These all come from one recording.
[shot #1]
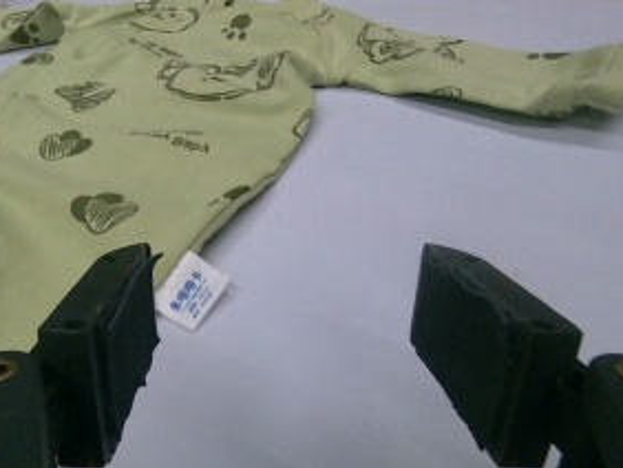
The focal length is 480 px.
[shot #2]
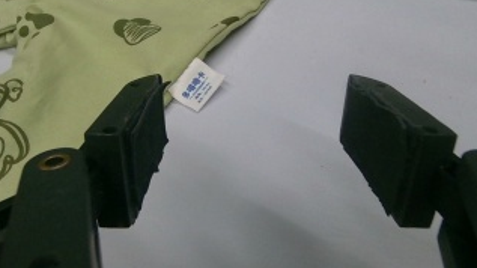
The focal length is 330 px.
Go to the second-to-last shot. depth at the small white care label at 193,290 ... 179 mm
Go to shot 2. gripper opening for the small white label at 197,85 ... 20 mm
